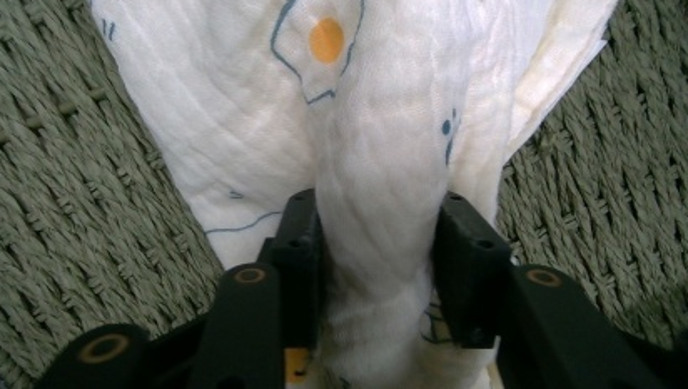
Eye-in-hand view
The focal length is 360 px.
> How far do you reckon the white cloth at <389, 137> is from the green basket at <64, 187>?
10.3 cm.
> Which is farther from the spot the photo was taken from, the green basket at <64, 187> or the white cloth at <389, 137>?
The green basket.
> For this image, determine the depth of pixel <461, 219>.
8.0 cm.
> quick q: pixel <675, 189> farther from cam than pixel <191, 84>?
Yep.
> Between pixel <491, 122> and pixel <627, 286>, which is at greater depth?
Pixel <627, 286>.
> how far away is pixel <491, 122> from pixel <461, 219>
2.9 cm.
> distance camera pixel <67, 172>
11.0 cm.
